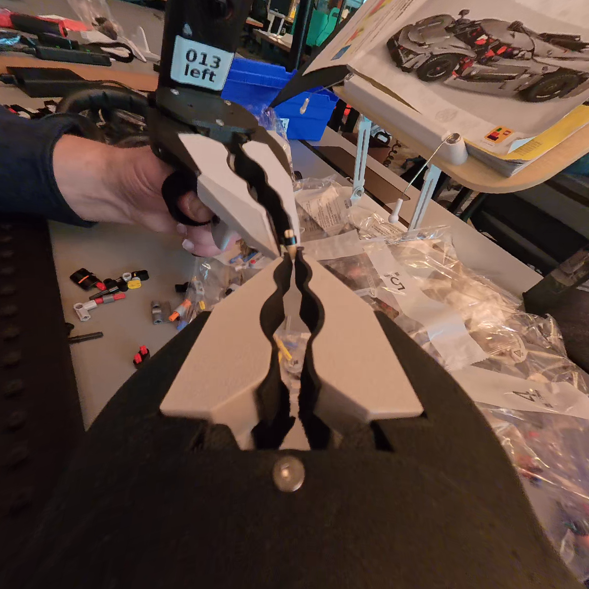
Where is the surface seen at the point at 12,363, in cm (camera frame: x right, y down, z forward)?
(-18.8, 4.5, 18.1)

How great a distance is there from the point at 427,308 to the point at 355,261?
9.7 centimetres

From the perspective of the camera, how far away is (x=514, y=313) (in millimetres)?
345

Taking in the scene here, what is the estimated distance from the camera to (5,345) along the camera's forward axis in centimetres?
18.7

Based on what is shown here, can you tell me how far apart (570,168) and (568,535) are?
72.92 inches

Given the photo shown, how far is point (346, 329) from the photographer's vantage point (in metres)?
0.09

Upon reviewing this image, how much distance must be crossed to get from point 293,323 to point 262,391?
0.22 m

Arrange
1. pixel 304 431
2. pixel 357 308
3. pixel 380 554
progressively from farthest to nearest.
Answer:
1. pixel 304 431
2. pixel 357 308
3. pixel 380 554

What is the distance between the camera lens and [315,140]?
678 millimetres

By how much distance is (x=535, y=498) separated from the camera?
232 mm

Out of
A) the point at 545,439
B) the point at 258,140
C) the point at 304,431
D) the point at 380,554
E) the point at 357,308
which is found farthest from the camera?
the point at 545,439

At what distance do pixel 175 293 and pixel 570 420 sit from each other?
1.284 ft

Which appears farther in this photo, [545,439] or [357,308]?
[545,439]

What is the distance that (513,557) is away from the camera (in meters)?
0.04

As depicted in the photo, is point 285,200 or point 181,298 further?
point 181,298

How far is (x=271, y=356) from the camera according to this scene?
0.256 feet

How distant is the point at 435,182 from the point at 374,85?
5.72 inches

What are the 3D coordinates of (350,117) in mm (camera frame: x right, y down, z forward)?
(493, -1558, 2340)

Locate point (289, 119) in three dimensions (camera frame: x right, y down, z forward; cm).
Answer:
(-1.0, -39.4, 59.8)

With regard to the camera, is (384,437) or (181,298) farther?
(181,298)

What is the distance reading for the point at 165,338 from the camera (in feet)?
0.80

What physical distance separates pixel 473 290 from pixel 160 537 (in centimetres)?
40.3

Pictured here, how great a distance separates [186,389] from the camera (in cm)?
6.9
